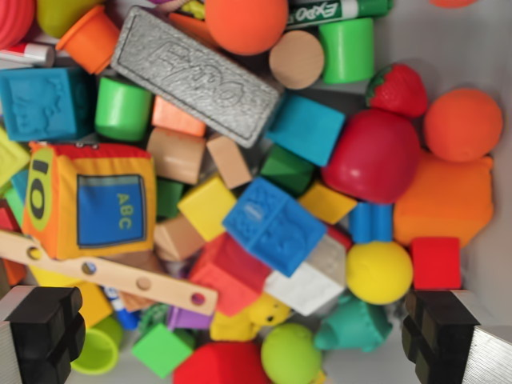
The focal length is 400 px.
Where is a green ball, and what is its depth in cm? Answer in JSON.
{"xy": [290, 354], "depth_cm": 39.5}
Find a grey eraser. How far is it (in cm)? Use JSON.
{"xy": [196, 76], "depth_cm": 30.3}
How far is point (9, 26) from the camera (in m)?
0.30
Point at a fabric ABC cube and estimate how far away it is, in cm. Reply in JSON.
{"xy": [92, 200], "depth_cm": 28.6}
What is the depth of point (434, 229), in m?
0.36
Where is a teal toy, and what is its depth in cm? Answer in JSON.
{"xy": [356, 324], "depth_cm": 38.4}
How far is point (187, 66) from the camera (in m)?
0.30
